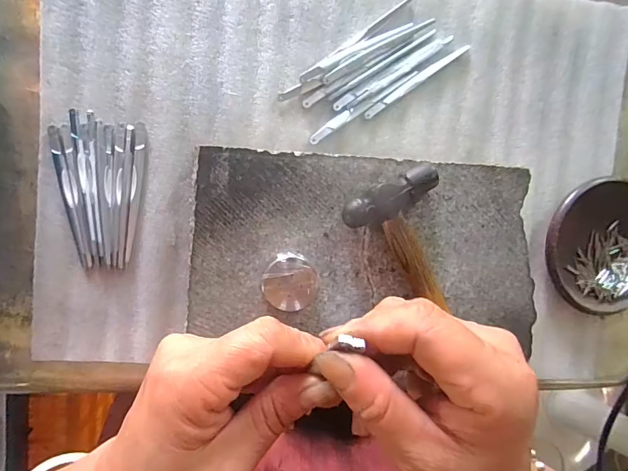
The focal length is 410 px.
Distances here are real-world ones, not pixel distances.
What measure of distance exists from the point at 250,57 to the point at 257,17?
1.19 inches

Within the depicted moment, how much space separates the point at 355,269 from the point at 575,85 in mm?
262

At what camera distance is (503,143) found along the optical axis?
1.154ft

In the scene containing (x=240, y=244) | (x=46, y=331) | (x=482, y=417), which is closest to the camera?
(x=482, y=417)

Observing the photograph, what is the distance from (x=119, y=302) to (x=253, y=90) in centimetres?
18.9

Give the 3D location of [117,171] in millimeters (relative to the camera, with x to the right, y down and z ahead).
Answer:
(-143, -46, 288)

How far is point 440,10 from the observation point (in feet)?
1.091

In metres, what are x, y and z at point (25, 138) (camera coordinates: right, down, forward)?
(-0.205, -0.069, 0.277)

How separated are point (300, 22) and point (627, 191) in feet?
1.009

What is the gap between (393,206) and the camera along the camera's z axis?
256 mm

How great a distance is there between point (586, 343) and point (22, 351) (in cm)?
46.8

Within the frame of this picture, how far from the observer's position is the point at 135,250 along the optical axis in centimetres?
29.7

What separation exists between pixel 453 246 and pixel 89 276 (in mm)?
263

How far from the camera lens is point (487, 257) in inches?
11.55

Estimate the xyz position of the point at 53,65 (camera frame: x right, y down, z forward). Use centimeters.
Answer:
(-18.4, -12.0, 27.6)

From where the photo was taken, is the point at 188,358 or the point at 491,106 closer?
the point at 188,358

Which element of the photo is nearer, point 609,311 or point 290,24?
point 290,24

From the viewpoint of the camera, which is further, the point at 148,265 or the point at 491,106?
the point at 491,106

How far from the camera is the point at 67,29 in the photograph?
276mm

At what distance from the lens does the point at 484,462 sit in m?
0.161

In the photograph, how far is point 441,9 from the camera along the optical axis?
33.3 centimetres

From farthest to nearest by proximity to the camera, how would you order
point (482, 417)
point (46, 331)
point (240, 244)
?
point (46, 331) → point (240, 244) → point (482, 417)

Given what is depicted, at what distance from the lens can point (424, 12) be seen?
0.329 meters
